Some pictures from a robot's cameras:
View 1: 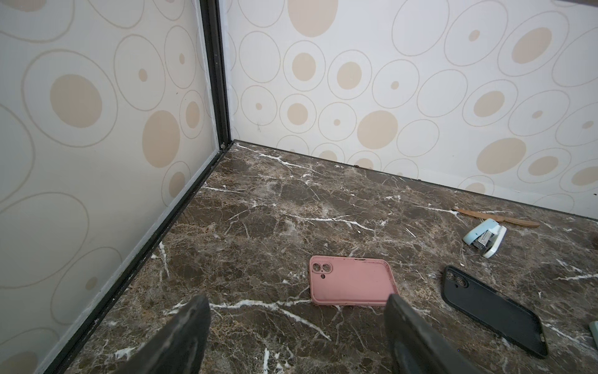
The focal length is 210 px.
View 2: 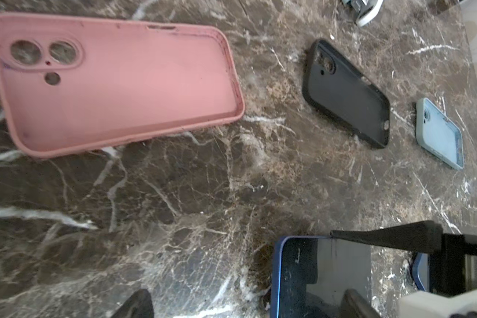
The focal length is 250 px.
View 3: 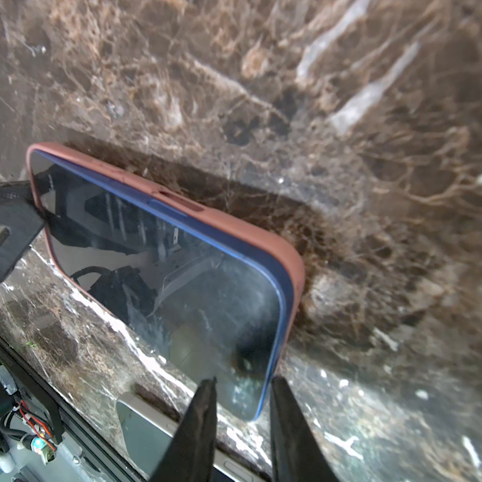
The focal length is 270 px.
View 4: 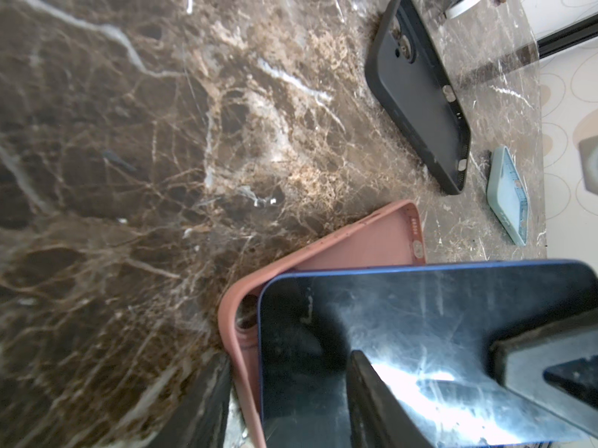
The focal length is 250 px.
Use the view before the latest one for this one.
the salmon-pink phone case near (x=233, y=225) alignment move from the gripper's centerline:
Left: 0.2 cm, then up: 5.1 cm
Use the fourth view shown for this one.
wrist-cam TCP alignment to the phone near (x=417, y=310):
Right: 5.4 cm, then up: 1.2 cm
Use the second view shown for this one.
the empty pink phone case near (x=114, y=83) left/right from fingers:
Left: 8.5 cm
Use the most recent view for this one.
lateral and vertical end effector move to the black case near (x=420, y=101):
Right: 10.8 cm, then up: 7.9 cm
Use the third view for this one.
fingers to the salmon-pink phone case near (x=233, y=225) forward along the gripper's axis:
2.0 cm
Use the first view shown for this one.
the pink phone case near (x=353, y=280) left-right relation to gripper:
Right
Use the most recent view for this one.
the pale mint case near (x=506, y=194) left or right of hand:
Right
